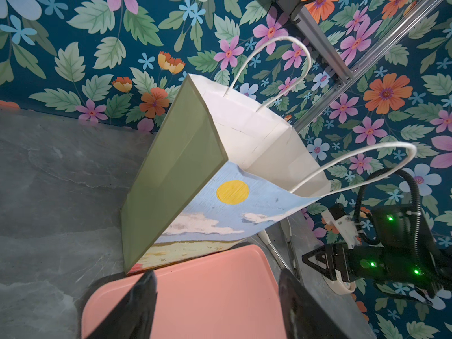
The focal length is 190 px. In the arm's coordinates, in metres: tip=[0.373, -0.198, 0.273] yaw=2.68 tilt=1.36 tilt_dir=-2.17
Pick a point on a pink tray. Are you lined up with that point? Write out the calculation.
Pink tray: at (217, 297)
Where the gripper would land, going straight down: below the image
Error right in the image ≈ 0.170 m
Error up in the image ≈ 0.086 m
Image right, in the arm's axes = (cos(yaw), sin(yaw)) = (cos(2.68), sin(2.68)) = (-0.895, 0.445)
Image up, in the arm's axes = (-sin(yaw), cos(yaw)) = (-0.445, -0.895)
Move = error right × image right + error up × image up = 0.170 × (-0.895, 0.445) + 0.086 × (-0.445, -0.895) = (-0.190, -0.001) m
Target = tip + move = (0.373, -0.198) + (-0.190, -0.001) = (0.183, -0.199) m
Length of the move = √((-0.190)² + (-0.001)²) = 0.190 m
Lined up (within 0.02 m)? 0.190 ≥ 0.02, so no
